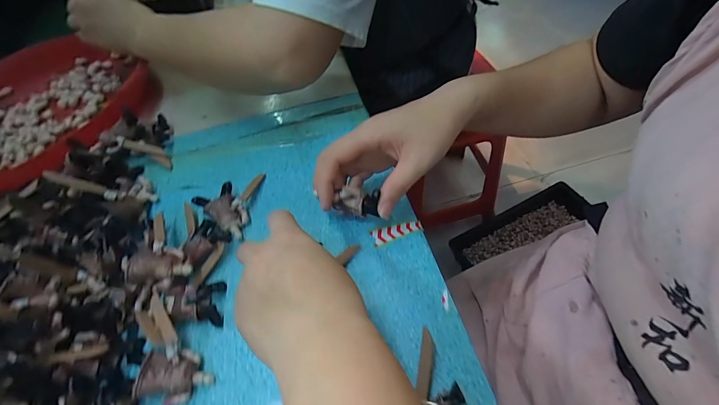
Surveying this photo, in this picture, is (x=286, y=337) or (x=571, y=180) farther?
(x=571, y=180)

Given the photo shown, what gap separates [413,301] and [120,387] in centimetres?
21.5

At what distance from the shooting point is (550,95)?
1.052 feet

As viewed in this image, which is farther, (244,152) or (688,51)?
(244,152)

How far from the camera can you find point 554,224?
3.528 feet

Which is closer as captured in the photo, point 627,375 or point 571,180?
point 627,375

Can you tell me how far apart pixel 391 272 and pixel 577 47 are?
0.983ft

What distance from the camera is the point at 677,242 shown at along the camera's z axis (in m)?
0.188

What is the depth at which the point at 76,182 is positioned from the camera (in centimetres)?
29.4

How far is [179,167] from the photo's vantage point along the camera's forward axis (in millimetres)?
374

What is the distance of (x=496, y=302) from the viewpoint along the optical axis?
388mm

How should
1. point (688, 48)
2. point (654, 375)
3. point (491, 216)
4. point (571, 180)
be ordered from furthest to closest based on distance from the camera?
point (571, 180), point (491, 216), point (654, 375), point (688, 48)

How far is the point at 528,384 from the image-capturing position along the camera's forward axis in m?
0.319

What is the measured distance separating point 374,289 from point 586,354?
0.624 ft

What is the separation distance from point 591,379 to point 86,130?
22.21 inches

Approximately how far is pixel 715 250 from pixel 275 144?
0.357m

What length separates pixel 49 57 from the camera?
506mm

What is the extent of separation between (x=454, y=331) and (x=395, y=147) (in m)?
0.148

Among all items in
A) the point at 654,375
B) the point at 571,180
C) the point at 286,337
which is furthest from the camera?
the point at 571,180

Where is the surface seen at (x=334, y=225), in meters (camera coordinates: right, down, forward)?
(-0.024, 0.021, 0.317)

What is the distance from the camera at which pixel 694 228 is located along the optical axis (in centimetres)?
17.6

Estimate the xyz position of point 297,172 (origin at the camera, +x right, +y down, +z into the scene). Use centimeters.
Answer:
(-6.7, -3.2, 35.9)

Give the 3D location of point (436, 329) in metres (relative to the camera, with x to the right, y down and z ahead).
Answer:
(0.059, 0.097, 0.255)
